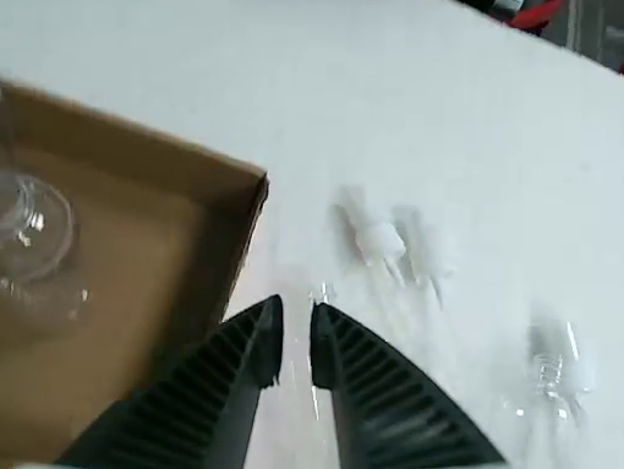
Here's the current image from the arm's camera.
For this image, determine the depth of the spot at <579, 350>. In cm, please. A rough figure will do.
33 cm.
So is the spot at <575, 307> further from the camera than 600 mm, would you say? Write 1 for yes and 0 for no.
0
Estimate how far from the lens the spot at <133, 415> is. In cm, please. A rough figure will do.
9 cm.
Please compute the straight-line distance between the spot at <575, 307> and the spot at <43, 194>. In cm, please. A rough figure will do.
32 cm.
